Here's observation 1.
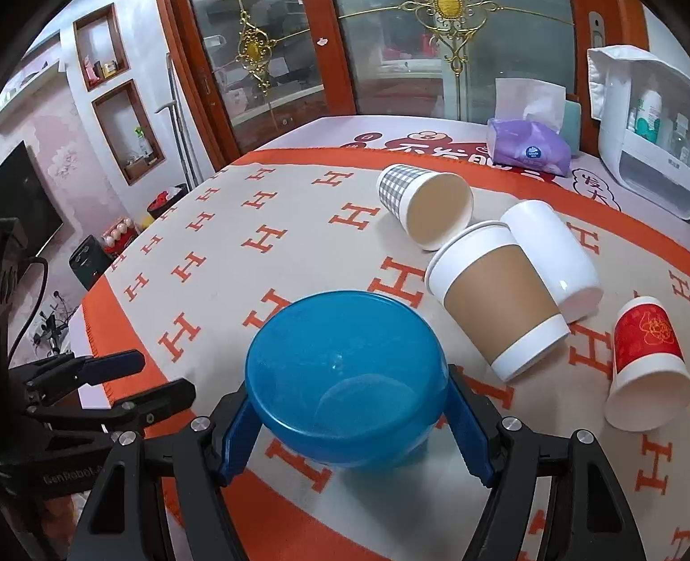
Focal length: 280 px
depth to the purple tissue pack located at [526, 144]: 12.8 inches
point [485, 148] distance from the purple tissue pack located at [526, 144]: 4.2 inches
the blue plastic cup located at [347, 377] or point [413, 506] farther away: point [413, 506]
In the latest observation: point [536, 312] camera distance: 4.8 inches
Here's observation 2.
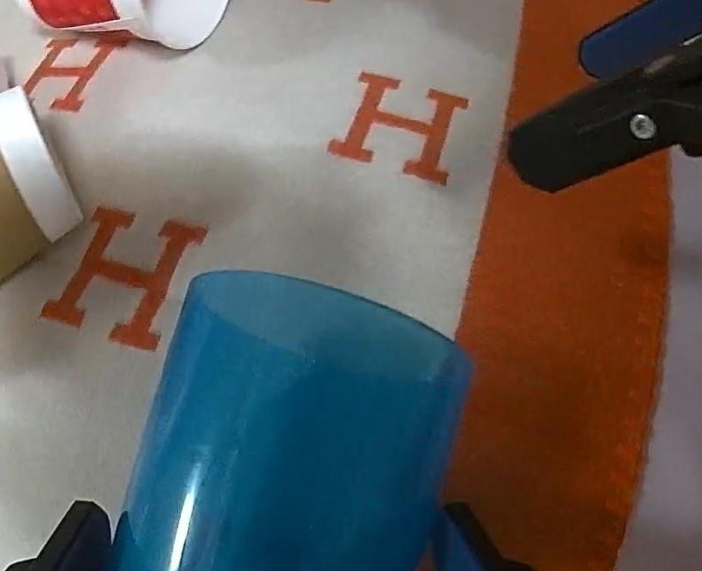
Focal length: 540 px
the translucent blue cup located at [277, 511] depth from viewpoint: 3.4 inches
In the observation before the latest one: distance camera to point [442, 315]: 7.8 inches
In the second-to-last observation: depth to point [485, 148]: 16.7 inches
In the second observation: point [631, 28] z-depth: 6.5 inches
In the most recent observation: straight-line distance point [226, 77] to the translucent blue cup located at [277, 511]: 7.0 inches
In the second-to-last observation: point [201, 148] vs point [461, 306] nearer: point [461, 306]
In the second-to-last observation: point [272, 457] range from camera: 5.8 inches
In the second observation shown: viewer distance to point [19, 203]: 5.3 inches
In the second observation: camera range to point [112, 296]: 6.6 inches
